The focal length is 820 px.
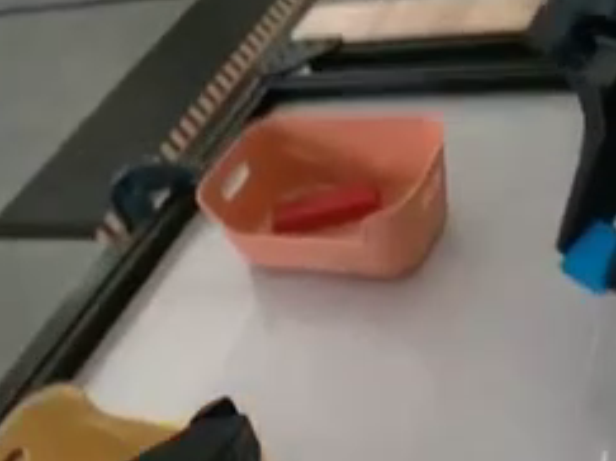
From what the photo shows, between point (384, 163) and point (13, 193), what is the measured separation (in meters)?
2.16

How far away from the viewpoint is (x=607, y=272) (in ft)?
1.07

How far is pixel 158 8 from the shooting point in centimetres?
325.0

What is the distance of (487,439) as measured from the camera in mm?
401

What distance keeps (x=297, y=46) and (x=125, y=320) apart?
0.33 metres

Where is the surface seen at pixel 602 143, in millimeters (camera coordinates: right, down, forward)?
(124, -37, 338)

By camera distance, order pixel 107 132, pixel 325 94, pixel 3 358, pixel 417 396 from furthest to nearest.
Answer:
pixel 107 132 → pixel 3 358 → pixel 325 94 → pixel 417 396

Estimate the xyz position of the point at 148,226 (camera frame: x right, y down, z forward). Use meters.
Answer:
(-0.116, -0.002, 0.626)

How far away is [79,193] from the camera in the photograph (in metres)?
2.39

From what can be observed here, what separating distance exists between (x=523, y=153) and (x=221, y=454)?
0.51 m

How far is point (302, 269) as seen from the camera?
1.769 feet

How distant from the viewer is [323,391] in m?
0.46

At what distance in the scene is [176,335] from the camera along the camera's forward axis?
0.54 meters

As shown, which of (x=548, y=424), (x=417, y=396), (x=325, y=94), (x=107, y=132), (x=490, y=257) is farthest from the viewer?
(x=107, y=132)

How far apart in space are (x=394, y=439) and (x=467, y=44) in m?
0.38

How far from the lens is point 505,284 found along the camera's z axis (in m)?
0.48

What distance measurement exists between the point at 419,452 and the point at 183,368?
0.565ft

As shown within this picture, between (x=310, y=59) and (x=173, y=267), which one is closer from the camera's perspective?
(x=173, y=267)

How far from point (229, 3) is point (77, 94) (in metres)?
0.64

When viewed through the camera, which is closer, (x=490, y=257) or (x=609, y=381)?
(x=609, y=381)

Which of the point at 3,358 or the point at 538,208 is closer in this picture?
the point at 538,208

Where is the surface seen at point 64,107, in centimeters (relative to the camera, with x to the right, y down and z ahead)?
(-80.1, -40.4, 286.8)

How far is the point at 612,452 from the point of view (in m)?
0.37
